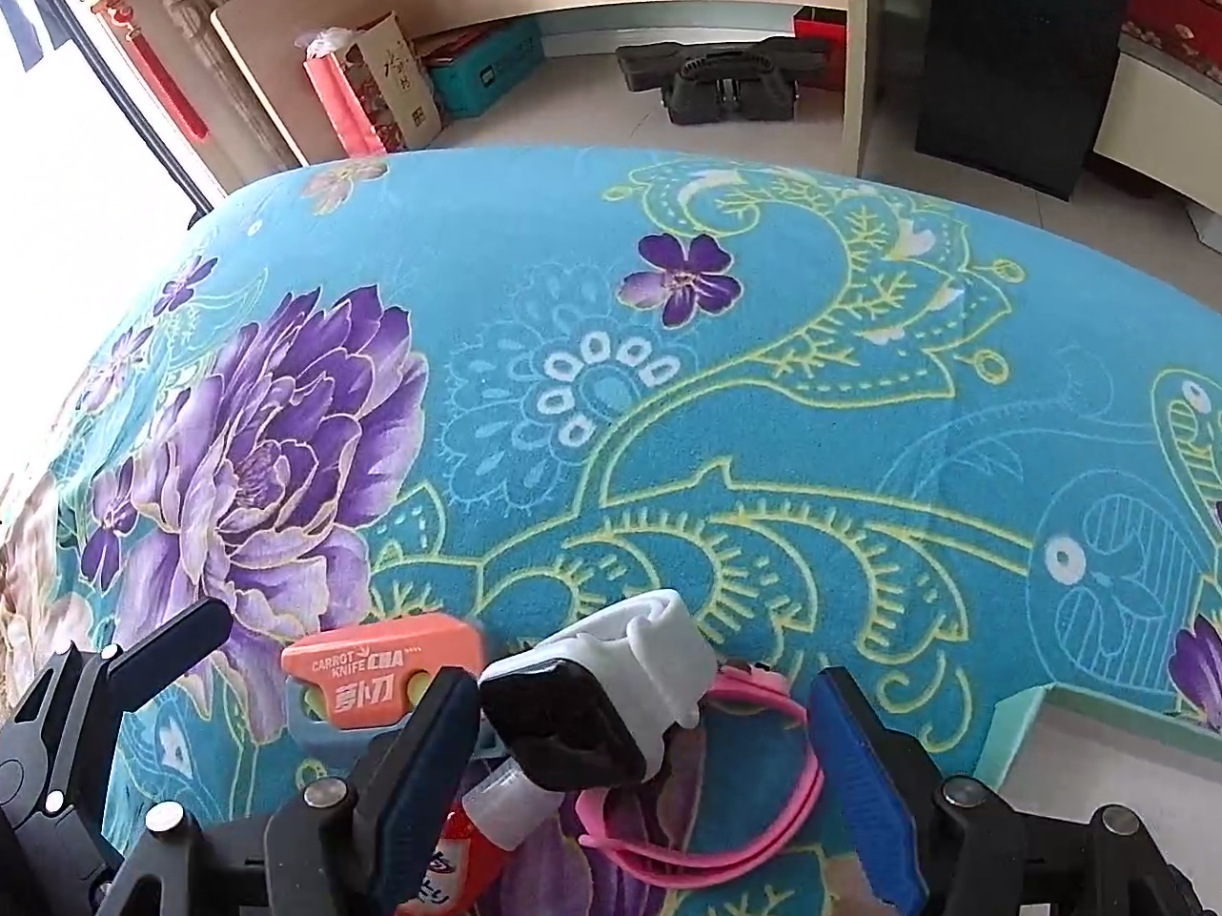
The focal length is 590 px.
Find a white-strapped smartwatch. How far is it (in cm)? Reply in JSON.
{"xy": [580, 706], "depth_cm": 11.0}
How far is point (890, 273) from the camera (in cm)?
17.8
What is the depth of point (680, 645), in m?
0.127
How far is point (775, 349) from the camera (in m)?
0.176
